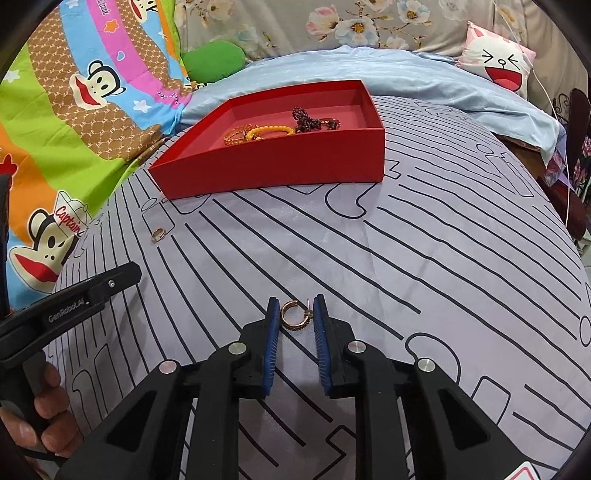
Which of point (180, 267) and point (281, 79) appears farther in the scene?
point (281, 79)

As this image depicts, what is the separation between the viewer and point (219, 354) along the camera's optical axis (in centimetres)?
7.2

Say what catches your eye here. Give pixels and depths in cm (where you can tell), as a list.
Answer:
- gold hoop earring (294,316)
- grey line-patterned bedsheet (425,251): 13.4 cm
- laughing-face pillow (499,63)
- light blue blanket (406,74): 39.9 cm
- green cushion (214,61): 79.5 cm
- monkey-print quilt (67,111)

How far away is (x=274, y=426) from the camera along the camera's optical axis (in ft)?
0.29

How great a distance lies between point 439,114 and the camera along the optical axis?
27.4 centimetres

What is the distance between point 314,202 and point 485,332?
6.12 inches

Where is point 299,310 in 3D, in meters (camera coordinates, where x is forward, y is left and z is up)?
(0.130, -0.001, -0.036)

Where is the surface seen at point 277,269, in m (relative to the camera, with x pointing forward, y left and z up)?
(0.151, 0.013, -0.014)

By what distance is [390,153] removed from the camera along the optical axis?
212mm

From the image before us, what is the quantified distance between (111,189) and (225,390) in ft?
1.70

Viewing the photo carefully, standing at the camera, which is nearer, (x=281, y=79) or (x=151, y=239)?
(x=151, y=239)

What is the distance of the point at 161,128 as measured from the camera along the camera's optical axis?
1.501ft

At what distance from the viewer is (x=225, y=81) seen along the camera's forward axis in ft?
2.31

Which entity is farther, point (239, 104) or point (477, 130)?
point (239, 104)

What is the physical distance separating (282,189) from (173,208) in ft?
0.42

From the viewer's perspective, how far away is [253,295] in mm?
142

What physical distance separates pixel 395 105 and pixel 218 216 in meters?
0.34

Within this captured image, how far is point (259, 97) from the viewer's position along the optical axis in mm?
337
